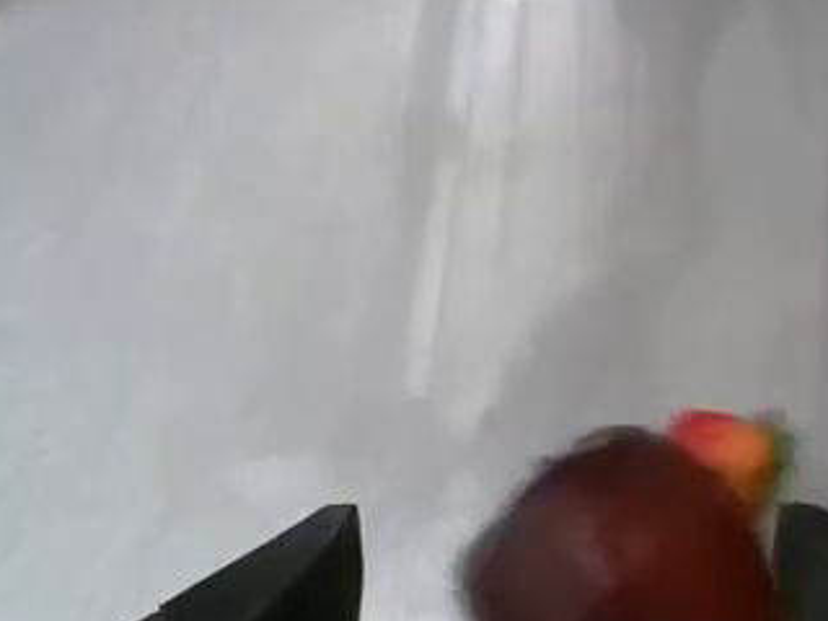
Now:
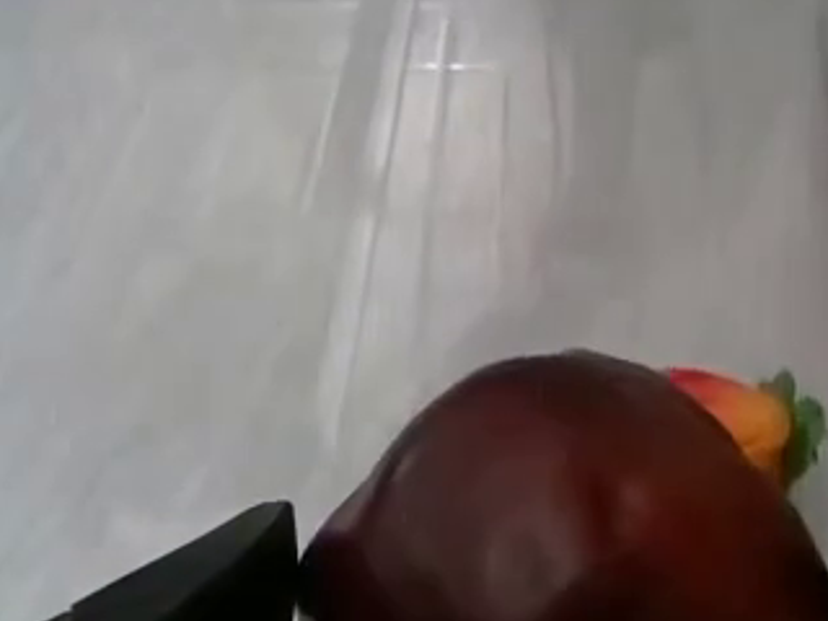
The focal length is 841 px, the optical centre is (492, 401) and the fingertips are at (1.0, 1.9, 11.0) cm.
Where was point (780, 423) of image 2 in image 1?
[765, 449]
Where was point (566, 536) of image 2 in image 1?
[600, 567]
